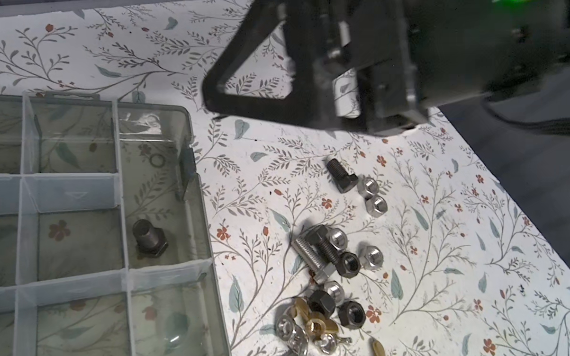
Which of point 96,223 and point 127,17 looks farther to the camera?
point 127,17

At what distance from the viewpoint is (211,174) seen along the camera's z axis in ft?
1.12

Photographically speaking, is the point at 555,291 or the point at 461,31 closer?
the point at 461,31

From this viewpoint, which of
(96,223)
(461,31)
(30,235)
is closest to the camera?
(461,31)

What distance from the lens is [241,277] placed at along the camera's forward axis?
301 mm

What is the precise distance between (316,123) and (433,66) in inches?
2.42

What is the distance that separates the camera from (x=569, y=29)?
0.13 meters

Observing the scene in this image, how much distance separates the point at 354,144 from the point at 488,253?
0.781ft

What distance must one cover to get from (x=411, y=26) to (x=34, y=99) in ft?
0.90

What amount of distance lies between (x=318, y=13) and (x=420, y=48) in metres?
0.05

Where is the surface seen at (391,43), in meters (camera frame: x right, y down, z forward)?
(0.041, -0.048, 0.135)

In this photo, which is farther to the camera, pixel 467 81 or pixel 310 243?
pixel 310 243

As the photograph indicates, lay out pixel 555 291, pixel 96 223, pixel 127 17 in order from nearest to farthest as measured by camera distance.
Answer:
pixel 96 223
pixel 127 17
pixel 555 291

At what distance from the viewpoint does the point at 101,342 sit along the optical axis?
0.736 ft

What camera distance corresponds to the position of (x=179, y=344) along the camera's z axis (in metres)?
0.25

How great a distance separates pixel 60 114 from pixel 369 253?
1.110 ft

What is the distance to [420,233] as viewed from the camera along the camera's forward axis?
437mm

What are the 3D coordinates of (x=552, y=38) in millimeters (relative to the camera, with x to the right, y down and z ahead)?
(99, -48, 136)

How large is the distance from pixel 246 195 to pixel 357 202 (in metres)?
0.15

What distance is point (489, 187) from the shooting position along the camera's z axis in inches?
21.88

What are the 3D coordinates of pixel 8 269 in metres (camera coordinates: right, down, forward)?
(-0.213, 0.065, 0.220)

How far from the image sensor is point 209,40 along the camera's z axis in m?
0.44

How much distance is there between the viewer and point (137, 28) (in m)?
0.40
